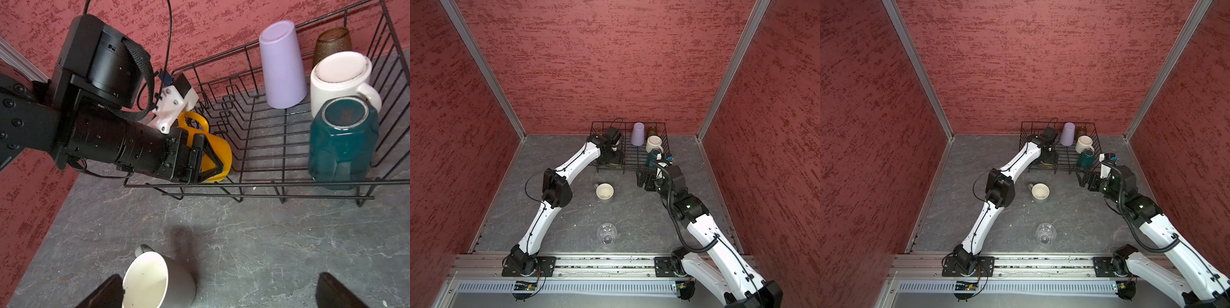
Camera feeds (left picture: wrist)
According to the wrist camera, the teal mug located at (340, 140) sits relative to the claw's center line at 0.014 metres up.
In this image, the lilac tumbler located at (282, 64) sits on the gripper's right.
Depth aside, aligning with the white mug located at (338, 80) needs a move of 0.187 metres right and 0.068 metres up.
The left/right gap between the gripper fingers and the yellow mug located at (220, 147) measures 0.010 metres right.
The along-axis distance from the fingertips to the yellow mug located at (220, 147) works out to 0.256 metres.
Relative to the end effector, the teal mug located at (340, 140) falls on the right.
